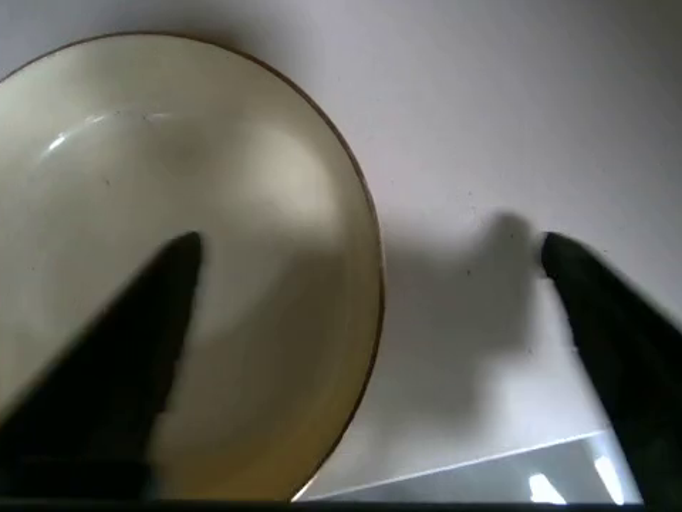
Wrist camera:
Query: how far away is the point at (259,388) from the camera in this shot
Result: Approx. 153 mm.
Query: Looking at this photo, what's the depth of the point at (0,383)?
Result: Approx. 153 mm.
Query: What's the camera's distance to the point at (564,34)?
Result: Approx. 144 mm.
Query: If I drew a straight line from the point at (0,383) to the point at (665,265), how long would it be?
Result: Approx. 212 mm.
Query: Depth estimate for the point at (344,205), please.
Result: Approx. 148 mm.
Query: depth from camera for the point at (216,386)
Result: Approx. 154 mm.
